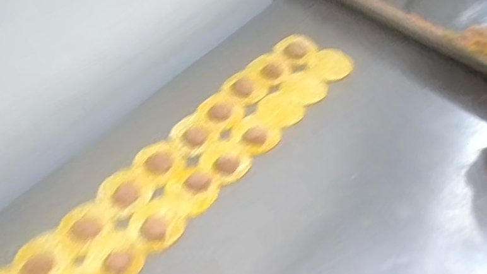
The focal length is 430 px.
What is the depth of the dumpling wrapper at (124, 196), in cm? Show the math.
Edge pixels: (141, 174), (107, 211)
True size ≈ 7.8 cm
Size in pixels = sqrt((141 - 107)^2 + (211 - 174)^2) = 50 px
Distance = focal length * true size / size in pixels = 430 * 7.8 / 50 = 67.1 cm
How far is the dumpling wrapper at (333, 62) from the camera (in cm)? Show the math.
Edge pixels: (308, 64), (354, 64)
True size ≈ 8.8 cm
Size in pixels = 354 - 308 = 46 px
Distance = focal length * true size / size in pixels = 430 * 8.8 / 46 = 82.3 cm
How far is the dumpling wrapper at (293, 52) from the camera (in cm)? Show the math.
Edge pixels: (280, 40), (306, 63)
True size ≈ 6.8 cm
Size in pixels = sqrt((306 - 280)^2 + (63 - 40)^2) = 35 px
Distance = focal length * true size / size in pixels = 430 * 6.8 / 35 = 83.5 cm
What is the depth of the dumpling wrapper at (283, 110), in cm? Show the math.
Edge pixels: (260, 100), (297, 122)
True size ≈ 7.5 cm
Size in pixels = sqrt((297 - 260)^2 + (122 - 100)^2) = 43 px
Distance = focal length * true size / size in pixels = 430 * 7.5 / 43 = 75.0 cm
